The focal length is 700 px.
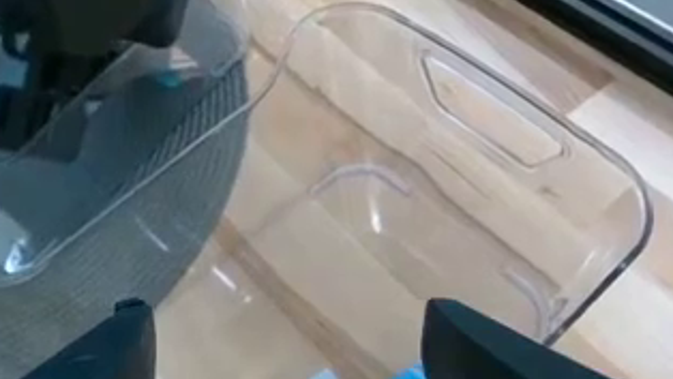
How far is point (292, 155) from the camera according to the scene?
16.37 inches

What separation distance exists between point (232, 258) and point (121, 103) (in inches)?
5.54

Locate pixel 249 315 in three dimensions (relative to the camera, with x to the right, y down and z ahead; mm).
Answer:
(-46, 66, 361)

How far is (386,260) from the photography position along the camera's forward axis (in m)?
0.372

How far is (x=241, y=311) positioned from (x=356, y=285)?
0.062 metres

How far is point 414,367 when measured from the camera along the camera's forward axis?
0.320 meters

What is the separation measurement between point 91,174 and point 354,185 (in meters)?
0.162

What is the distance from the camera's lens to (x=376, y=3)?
0.479 meters

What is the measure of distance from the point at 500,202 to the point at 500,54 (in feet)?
0.346

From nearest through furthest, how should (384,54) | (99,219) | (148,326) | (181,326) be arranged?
(148,326) → (181,326) → (99,219) → (384,54)

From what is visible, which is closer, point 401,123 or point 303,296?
point 303,296

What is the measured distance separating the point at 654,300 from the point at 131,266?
0.873 feet

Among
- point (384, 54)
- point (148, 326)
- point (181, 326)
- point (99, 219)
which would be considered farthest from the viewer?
point (384, 54)

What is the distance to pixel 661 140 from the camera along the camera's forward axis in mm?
400

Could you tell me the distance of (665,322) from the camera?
34.4cm

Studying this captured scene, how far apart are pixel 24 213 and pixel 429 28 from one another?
27.8 cm

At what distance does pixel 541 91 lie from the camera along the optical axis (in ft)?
1.397

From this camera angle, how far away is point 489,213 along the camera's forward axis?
383 millimetres

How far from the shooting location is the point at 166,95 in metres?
0.445

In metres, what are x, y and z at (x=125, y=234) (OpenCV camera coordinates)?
(-0.123, 0.026, 0.394)

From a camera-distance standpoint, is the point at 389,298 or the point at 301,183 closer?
the point at 389,298

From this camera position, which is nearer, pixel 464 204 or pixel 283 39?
pixel 464 204

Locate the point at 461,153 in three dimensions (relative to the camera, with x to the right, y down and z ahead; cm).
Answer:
(6.8, -2.0, 40.5)
